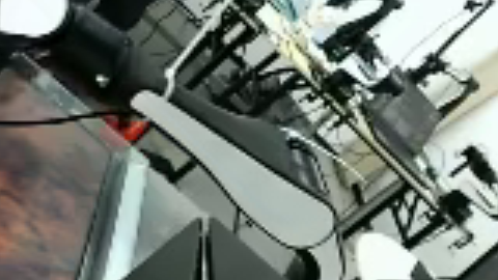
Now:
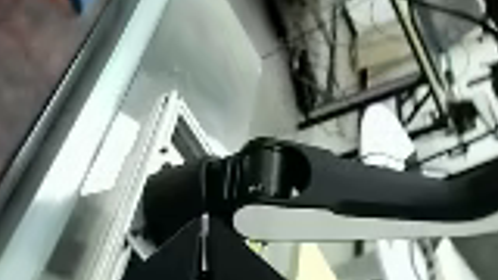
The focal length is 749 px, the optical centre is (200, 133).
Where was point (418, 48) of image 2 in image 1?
[389, 159]
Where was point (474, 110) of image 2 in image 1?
[465, 198]
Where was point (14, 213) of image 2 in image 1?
out of view
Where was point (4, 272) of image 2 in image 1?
out of view
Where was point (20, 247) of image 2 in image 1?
out of view
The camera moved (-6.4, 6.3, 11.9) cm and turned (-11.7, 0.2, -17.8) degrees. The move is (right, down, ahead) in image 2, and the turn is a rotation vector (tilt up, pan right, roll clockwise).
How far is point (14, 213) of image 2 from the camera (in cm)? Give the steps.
Match in image 1: out of view, so can't triangulate
Depth by eye ≈ 61.0 cm
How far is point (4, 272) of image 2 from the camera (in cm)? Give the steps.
Match in image 1: out of view, so can't triangulate
Depth by eye ≈ 56.6 cm
